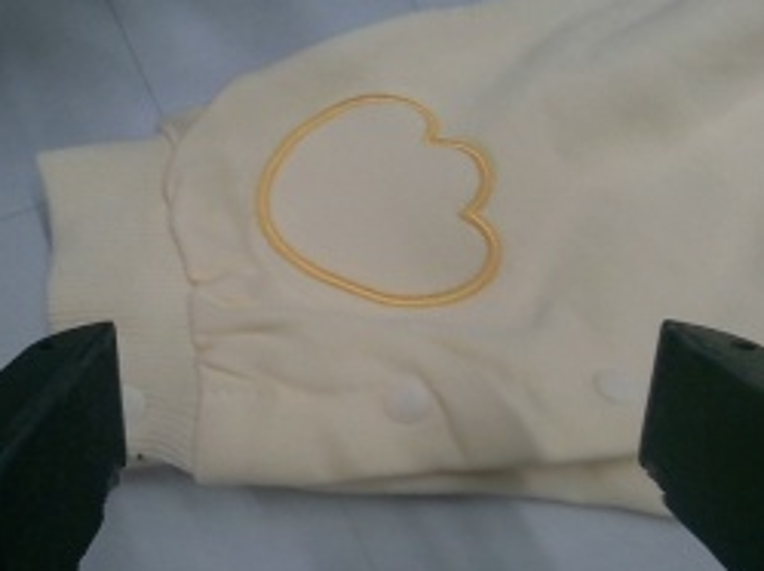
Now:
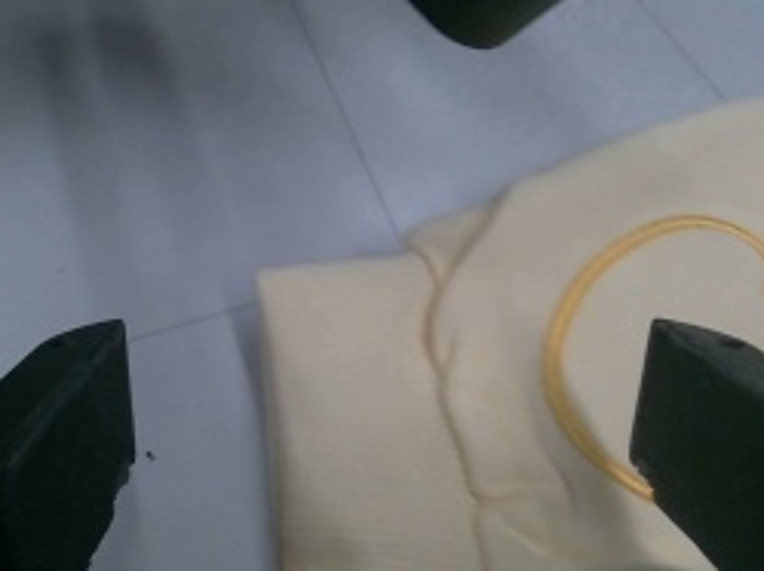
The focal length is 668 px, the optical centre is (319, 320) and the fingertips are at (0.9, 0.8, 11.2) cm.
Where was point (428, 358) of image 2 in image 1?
[163, 198]
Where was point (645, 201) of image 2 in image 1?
[339, 86]
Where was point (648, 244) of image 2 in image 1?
[341, 115]
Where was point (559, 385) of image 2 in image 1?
[268, 214]
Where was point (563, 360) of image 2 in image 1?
[270, 197]
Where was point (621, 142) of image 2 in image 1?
[318, 46]
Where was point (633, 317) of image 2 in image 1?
[327, 164]
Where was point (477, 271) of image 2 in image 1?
[201, 142]
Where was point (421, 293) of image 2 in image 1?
[163, 159]
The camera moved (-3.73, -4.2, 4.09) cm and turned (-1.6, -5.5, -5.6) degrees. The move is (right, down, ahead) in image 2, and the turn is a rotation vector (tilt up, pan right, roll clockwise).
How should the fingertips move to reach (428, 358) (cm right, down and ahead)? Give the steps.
Same point in image 1: (163, 198)
Lens distortion: small
Corrected for the turn = (163, 198) rotated by (1.6, 5.5, 5.6) degrees = (242, 169)
Parallax in y = 169 - 358 = -189 px
Pixels from centre = 169 - 320 = -151 px
Depth = (focal length * move down - pixels from centre * move ahead) / parallax = (668 * (-4.2) - (-151) * 4.09) / (-189) = (-2805.6 - (-617.59)) / (-189) = -2188.01 / (-189) = 11.6 cm
Right of the camera = (x - centre x) * depth / focal length = (428 - 319) * 11.6 / 668 = 1.9 cm
Down from the camera = (y - centre y) * depth / focal length = (358 - 320) * 11.6 / 668 = 0.7 cm
Offset = (right, down, depth) - fingertips = (1.9, 0.7, 11.6) - (0.9, 0.8, 11.2) = (1.0, -0.1, 0.4) cm
Would closing now pinch that exact spot? yes
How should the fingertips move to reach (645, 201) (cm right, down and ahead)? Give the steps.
Same point in image 1: (339, 86)
Lens distortion: small
Corrected for the turn = (339, 86) rotated by (1.6, 5.5, 5.6) degrees = (428, 69)
Parallax in x = 428 - 645 = -217 px
Pixels from centre = 428 - 319 = 109 px
Depth = (focal length * move right - pixels from centre * move ahead) / parallax = (668 * (-3.73) - 109 * 4.09) / (-217) = (-2491.64 - 445.81) / (-217) = -2937.45 / (-217) = 13.5 cm
Right of the camera = (x - centre x) * depth / focal length = (645 - 319) * 13.5 / 668 = 6.6 cm
Down from the camera = (y - centre y) * depth / focal length = (201 - 320) * 13.5 / 668 = -2.4 cm
Offset = (right, down, depth) - fingertips = (6.6, -2.4, 13.5) - (0.9, 0.8, 11.2) = (5.7, -3.2, 2.3) cm
Would closing now pinch that exact spot? no
